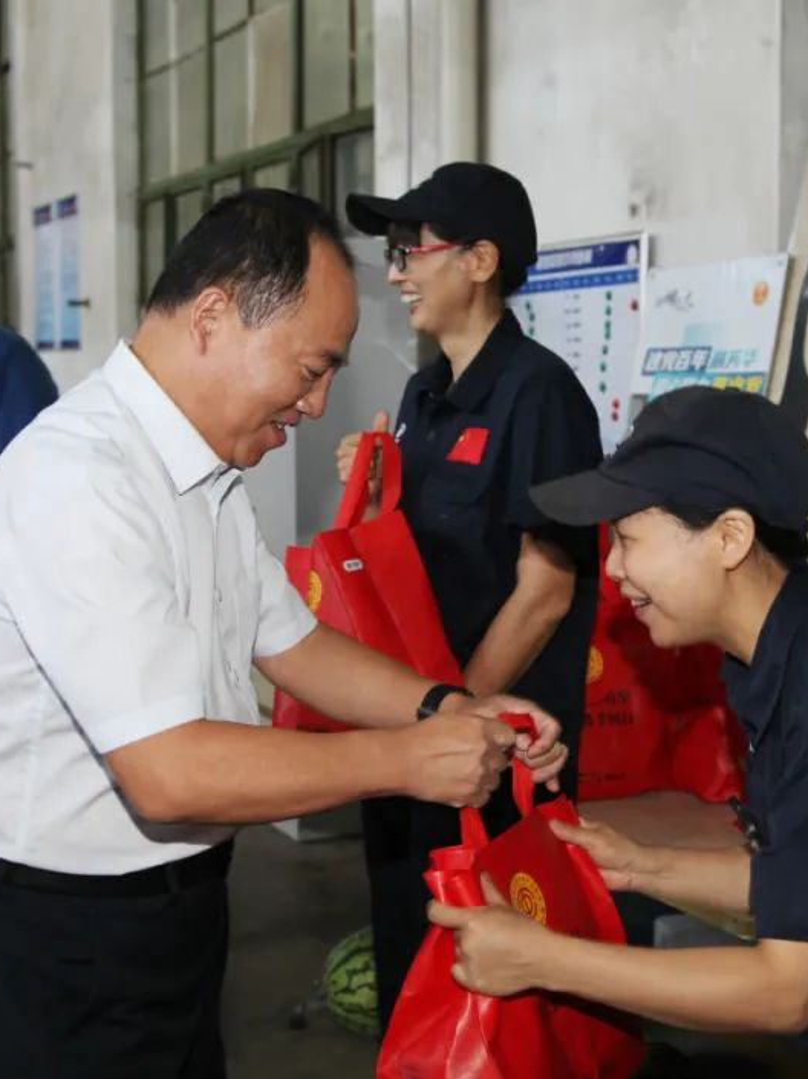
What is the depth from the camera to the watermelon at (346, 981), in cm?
326.0
